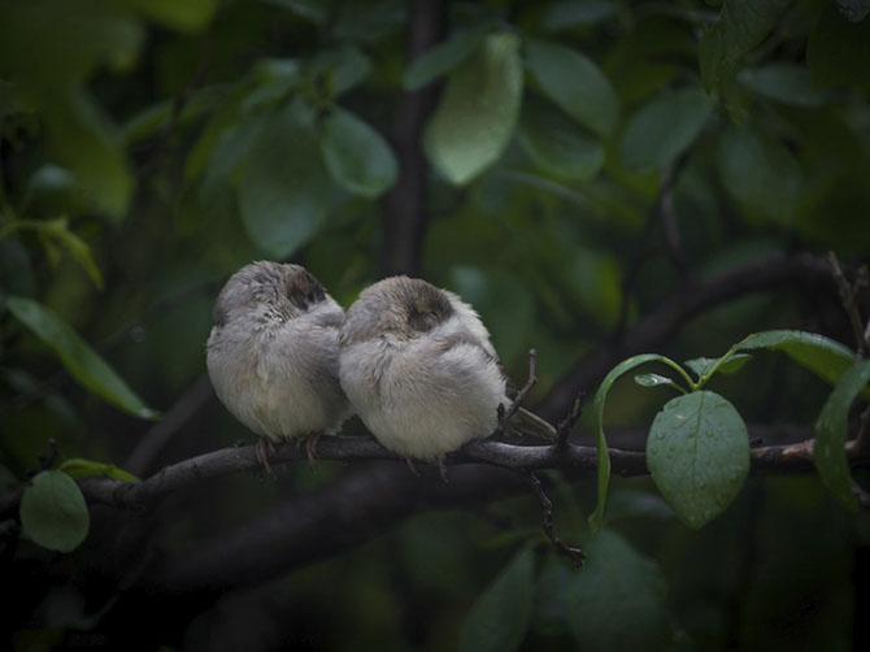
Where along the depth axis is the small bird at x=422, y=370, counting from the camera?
Depth: 59.0 cm.
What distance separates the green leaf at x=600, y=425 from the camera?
Its depth is about 49.7 cm.
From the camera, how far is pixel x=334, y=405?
About 61.1 cm.
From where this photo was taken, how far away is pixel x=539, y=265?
Around 85.1 cm.
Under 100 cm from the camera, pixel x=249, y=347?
yes
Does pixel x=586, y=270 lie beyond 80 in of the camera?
no
